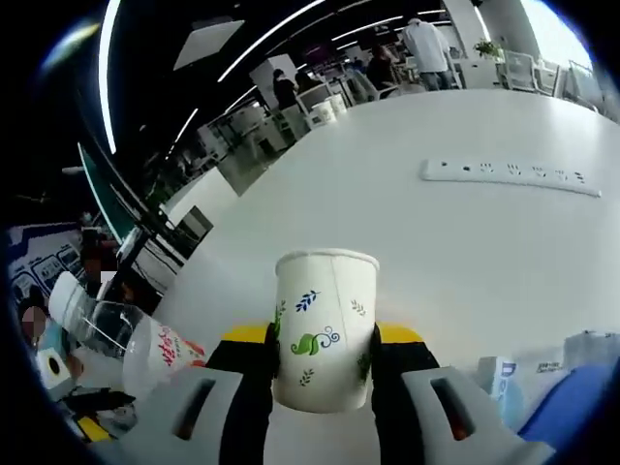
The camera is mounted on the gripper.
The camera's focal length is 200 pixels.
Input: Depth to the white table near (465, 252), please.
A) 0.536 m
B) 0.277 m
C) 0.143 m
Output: C)
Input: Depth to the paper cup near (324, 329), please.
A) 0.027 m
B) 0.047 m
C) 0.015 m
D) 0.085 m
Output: D)
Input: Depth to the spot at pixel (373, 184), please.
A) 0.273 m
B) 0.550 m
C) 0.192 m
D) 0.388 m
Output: A)
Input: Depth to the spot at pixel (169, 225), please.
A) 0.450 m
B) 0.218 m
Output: A)
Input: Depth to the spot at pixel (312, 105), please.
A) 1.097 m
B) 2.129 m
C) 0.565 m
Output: B)
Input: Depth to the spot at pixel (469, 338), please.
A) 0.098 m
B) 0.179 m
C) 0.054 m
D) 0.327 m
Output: A)
